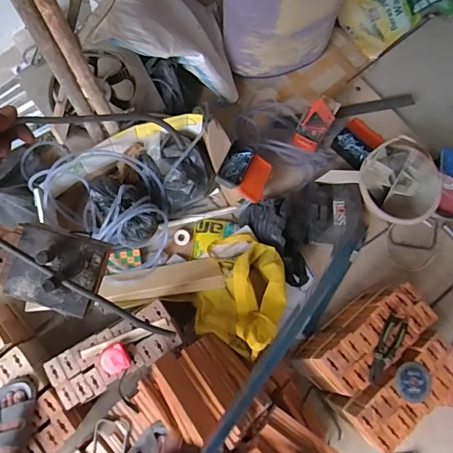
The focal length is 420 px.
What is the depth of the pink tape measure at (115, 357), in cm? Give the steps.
Edges: (107, 347), (122, 373)
Real size ≈ 7.8 cm
Size in pixels = √((122 − 107)² + (373 − 347)²) = 30 px
Distance = focal length × real size ÷ size in pixels = 420 × 7.8 ÷ 30 = 109.2 cm
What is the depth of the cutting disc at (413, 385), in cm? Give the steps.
Edges: (413, 361), (413, 403)
Real size ≈ 11.2 cm
Size in pixels = 403 − 361 = 42 px
Distance = focal length × real size ÷ size in pixels = 420 × 11.2 ÷ 42 = 112.0 cm
